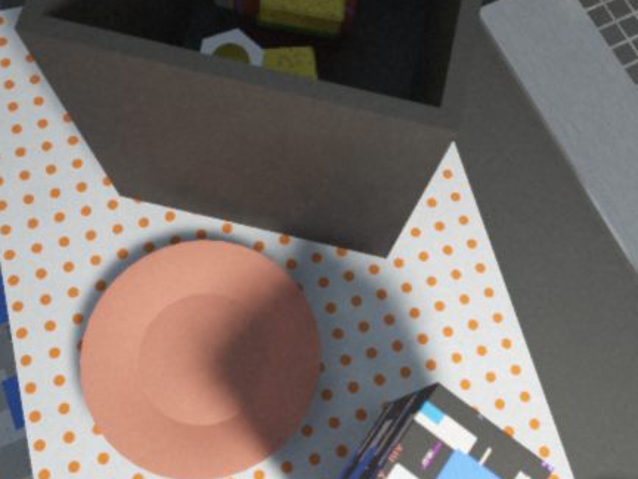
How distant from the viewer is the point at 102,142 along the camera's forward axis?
16.80 inches

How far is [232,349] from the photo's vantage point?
496 mm

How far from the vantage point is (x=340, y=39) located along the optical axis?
22.39 inches

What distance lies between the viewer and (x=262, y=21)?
499 mm

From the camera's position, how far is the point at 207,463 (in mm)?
465

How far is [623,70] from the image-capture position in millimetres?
566

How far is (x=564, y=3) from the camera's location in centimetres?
58.0

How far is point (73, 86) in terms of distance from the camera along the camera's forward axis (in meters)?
0.359

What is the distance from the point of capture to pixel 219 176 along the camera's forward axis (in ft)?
1.433
